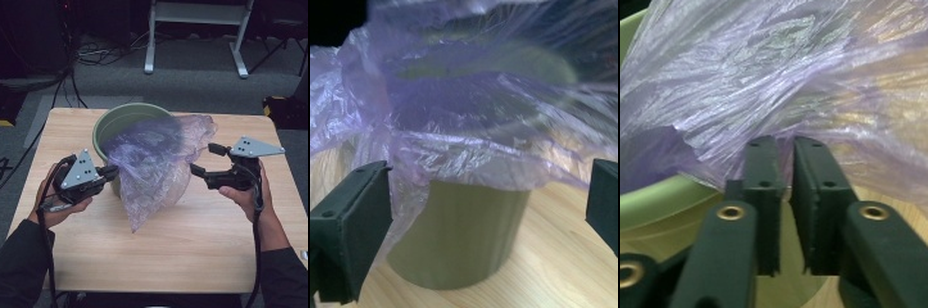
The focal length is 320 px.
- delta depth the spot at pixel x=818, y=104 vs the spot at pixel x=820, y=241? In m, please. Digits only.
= 0.030
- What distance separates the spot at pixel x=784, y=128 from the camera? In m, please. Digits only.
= 0.110
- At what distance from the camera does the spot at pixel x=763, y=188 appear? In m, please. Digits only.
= 0.079
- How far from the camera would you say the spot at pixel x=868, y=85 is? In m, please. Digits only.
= 0.116
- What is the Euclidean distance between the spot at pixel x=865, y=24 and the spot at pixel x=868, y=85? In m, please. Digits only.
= 0.033
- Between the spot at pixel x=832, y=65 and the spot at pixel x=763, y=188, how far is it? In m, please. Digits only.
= 0.061
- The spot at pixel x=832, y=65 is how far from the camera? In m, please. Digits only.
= 0.117
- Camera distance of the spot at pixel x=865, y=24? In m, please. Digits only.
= 0.132
